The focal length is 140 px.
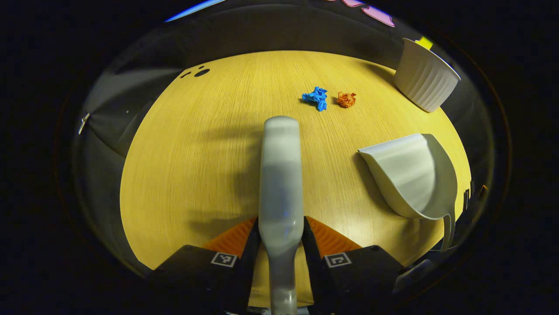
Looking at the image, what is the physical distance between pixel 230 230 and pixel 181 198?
0.103 m

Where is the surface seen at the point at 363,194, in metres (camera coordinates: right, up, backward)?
(0.108, -0.050, -0.152)

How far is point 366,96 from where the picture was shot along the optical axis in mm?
223

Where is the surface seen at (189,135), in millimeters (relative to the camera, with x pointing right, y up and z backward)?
(-149, 46, -194)

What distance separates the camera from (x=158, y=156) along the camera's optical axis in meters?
0.181

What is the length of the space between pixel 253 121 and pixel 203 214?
0.538 ft

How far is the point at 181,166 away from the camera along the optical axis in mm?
173

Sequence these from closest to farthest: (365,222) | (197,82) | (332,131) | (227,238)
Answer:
(227,238)
(365,222)
(332,131)
(197,82)

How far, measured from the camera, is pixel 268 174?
0.122 m

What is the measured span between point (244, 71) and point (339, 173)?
0.321 metres

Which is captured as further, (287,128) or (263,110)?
(263,110)

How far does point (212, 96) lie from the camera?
0.231 metres

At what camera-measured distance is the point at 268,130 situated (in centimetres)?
13.8

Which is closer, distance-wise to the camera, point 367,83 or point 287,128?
point 287,128

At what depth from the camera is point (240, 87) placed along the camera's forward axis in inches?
9.31

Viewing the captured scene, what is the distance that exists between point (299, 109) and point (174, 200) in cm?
24.6

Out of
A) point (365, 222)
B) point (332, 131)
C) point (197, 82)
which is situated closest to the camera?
point (365, 222)

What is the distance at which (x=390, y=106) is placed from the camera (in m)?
0.217

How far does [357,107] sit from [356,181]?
0.155 metres

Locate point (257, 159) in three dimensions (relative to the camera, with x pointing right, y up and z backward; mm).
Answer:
(-28, 1, -176)

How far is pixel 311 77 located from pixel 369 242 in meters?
0.348

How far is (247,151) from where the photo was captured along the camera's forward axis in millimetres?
180

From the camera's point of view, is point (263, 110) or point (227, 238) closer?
point (227, 238)
